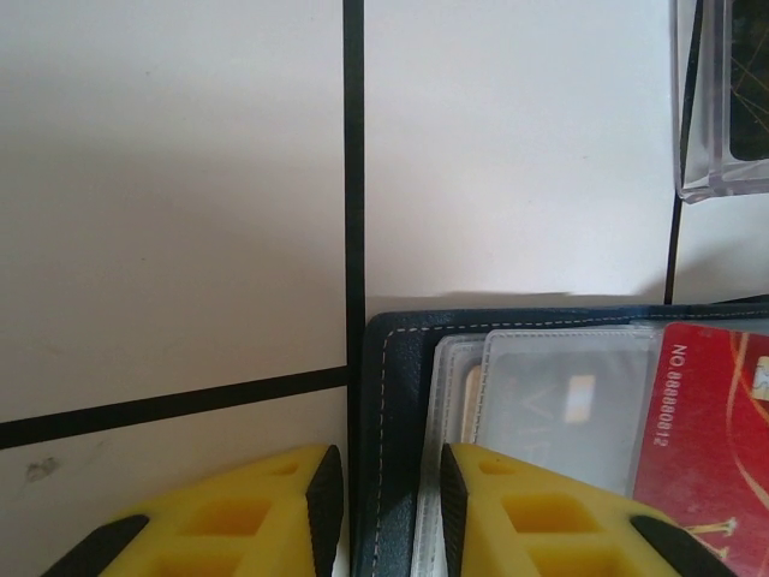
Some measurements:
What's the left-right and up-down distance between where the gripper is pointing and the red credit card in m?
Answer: Right by 0.079 m, down by 0.019 m.
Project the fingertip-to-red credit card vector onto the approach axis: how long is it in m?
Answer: ~0.018 m.
